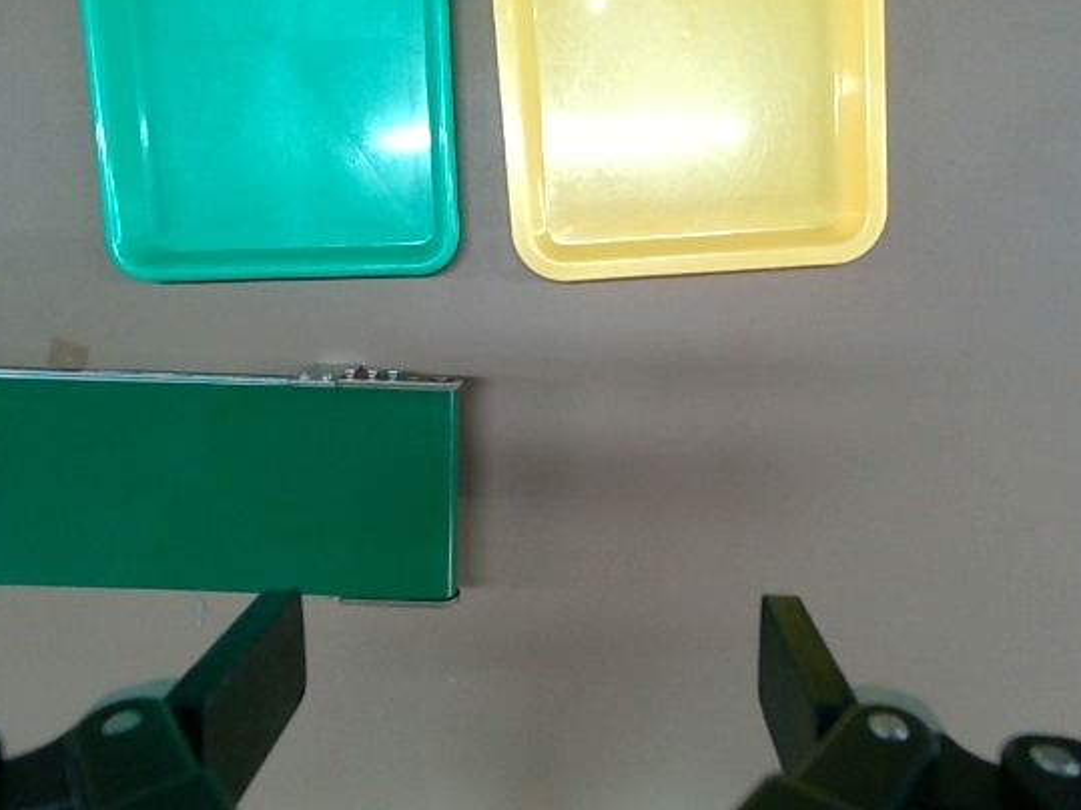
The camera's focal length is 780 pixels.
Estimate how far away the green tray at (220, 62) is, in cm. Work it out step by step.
True size ≈ 25.2 cm
Opposite edges: (90, 68), (448, 52)
Size in the image = √((448 - 90)² + (68 - 52)²) = 358 px
Depth = focal length × true size / size in the image = 780 × 25.2 / 358 = 54.9 cm
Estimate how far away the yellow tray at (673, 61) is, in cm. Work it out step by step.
True size ≈ 26.5 cm
Opposite edges: (501, 64), (884, 59)
Size in the image = √((884 - 501)² + (64 - 59)²) = 383 px
Depth = focal length × true size / size in the image = 780 × 26.5 / 383 = 54.0 cm
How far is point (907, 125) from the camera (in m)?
0.560
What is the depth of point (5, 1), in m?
0.549
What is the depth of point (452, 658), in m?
0.616
